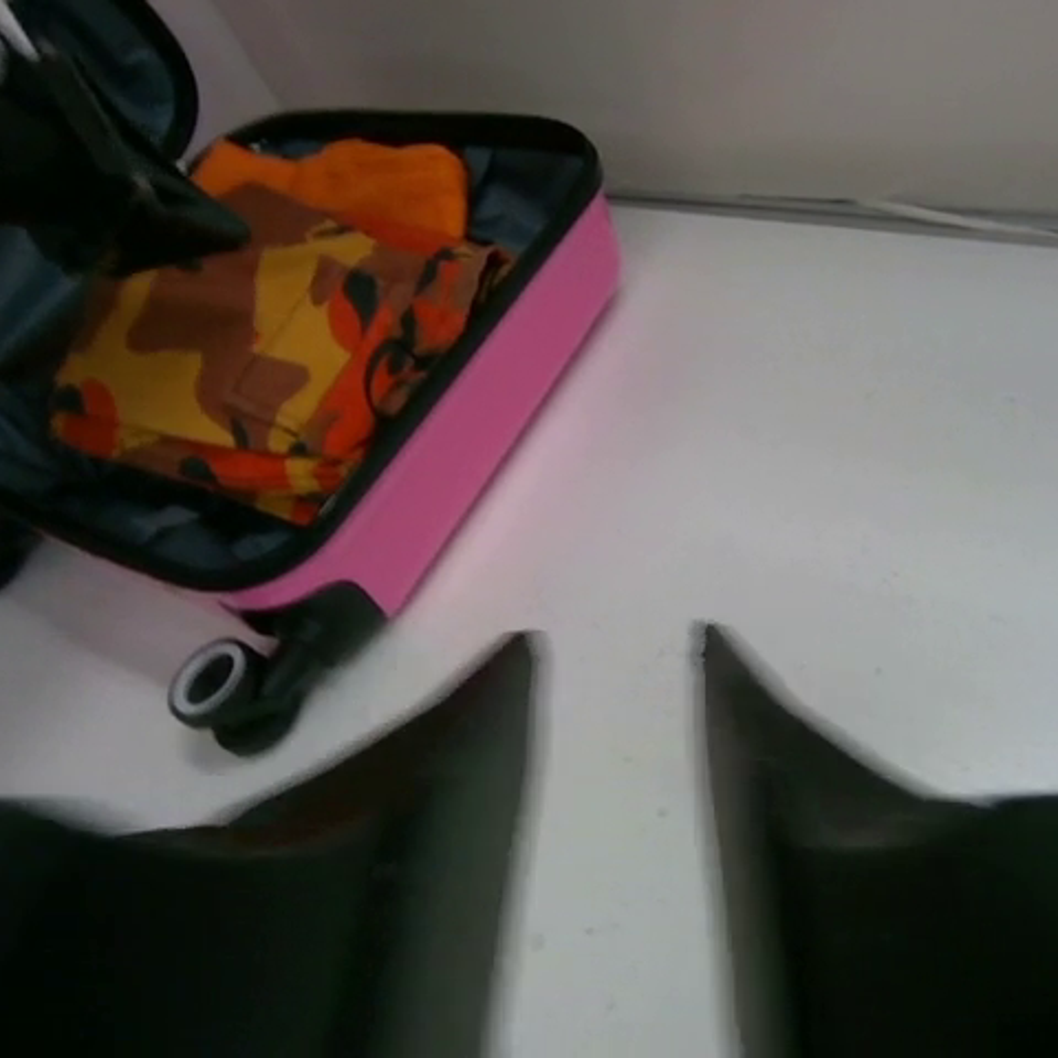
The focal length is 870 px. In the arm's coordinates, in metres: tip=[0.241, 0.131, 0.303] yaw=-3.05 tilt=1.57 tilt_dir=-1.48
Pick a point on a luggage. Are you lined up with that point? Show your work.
Luggage: at (468, 419)
Going straight down, the gripper lands at: (810, 1008)
Error right in the image ≈ -0.158 m
Error up in the image ≈ 0.310 m
Image right, in the arm's axes = (cos(yaw), sin(yaw)) = (cos(-3.05), sin(-3.05)) = (-0.996, -0.091)
Image up, in the arm's axes = (-sin(yaw), cos(yaw)) = (0.091, -0.996)
Move = error right × image right + error up × image up = -0.158 × (-0.996, -0.091) + 0.310 × (0.091, -0.996) = (0.186, -0.294) m
New position = tip + move = (0.241, 0.131) + (0.186, -0.294) = (0.427, -0.163) m
Length of the move = √(0.186² + (-0.294)²) = 0.348 m
Lined up (within 0.02 m)? 0.348 ≥ 0.02, so no
